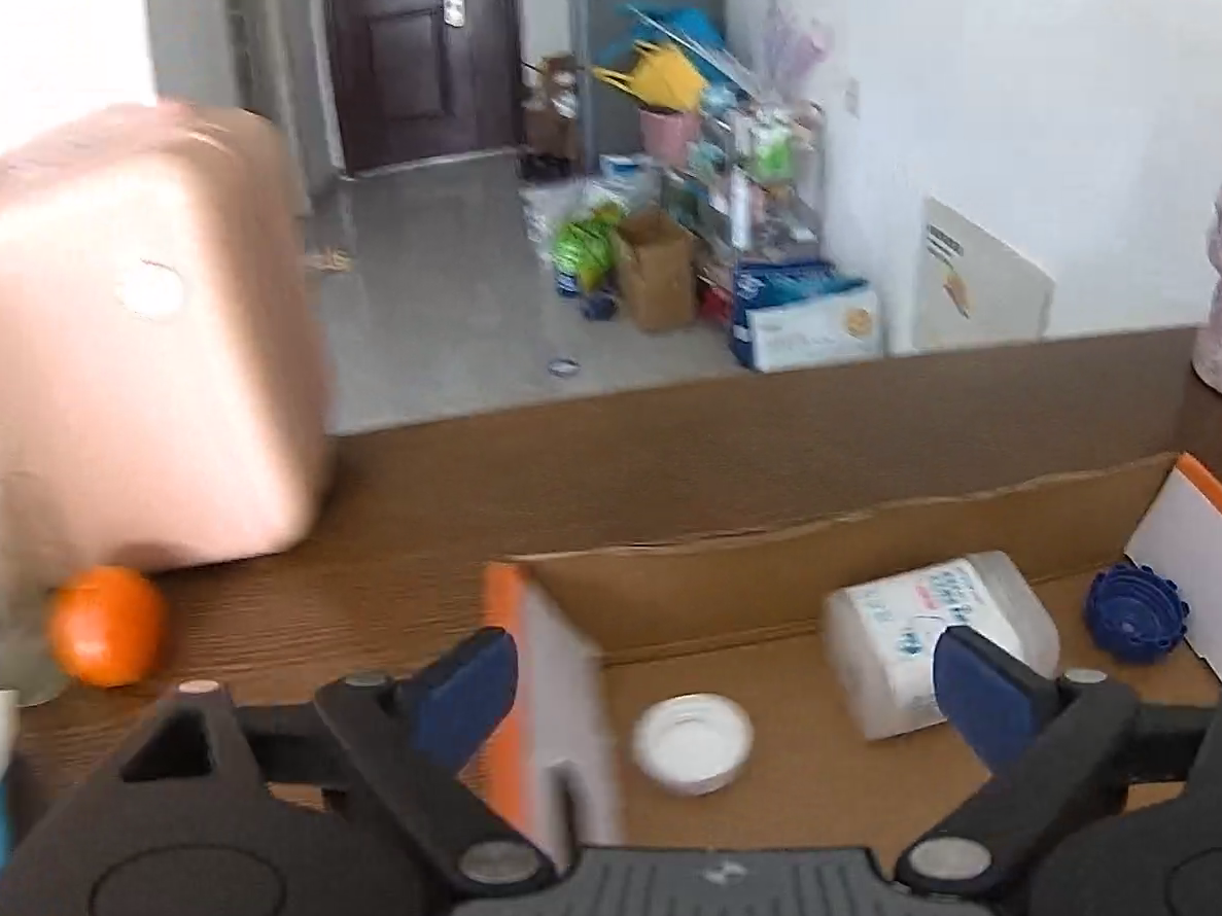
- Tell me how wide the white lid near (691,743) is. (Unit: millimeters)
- About 46 mm
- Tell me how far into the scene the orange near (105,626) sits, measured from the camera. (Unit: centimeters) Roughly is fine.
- About 27 cm
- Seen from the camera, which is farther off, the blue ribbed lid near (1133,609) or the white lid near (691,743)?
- The blue ribbed lid
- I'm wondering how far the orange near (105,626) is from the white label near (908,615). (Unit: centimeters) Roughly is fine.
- About 37 cm
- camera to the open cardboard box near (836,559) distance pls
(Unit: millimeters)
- About 315 mm
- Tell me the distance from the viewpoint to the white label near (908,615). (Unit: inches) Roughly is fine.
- About 11 in
